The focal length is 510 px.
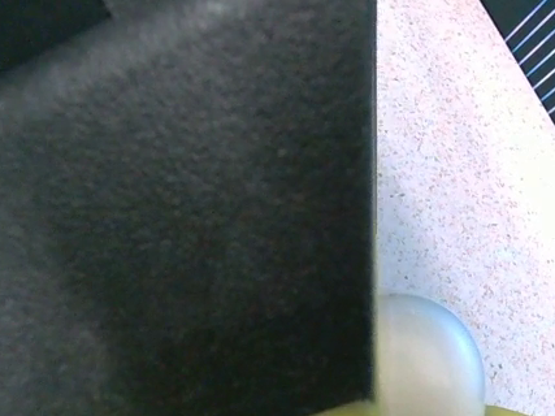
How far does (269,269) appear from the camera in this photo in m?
0.03

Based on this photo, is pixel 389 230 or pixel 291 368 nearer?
pixel 291 368

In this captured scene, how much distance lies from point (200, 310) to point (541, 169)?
1.919 ft

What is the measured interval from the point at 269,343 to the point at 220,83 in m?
0.02

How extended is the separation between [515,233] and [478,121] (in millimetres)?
132

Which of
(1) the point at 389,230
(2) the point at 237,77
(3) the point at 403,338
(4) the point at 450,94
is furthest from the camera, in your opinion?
(4) the point at 450,94

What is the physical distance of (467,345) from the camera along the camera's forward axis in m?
0.07

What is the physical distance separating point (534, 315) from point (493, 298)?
0.156 ft

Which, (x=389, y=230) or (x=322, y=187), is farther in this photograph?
(x=389, y=230)

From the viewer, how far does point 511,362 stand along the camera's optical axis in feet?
1.33

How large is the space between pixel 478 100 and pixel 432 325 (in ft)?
1.78

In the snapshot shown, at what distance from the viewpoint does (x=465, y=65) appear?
57.5 cm

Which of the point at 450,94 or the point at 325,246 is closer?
the point at 325,246

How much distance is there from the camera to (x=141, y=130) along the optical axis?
0.103 feet

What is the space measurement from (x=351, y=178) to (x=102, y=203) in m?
0.02

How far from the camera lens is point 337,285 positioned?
36 mm

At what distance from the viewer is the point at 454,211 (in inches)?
18.31

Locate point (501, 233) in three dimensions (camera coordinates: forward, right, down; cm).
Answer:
(47.2, 21.6, 2.4)

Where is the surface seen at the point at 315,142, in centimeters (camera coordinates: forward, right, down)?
(3.3, 0.3, -0.4)

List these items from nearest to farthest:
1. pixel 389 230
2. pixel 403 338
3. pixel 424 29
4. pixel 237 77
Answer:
1. pixel 237 77
2. pixel 403 338
3. pixel 389 230
4. pixel 424 29

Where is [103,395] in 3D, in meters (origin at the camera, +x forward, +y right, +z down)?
(0.036, -0.012, 0.013)

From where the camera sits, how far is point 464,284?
429 mm

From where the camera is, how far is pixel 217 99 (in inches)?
1.24
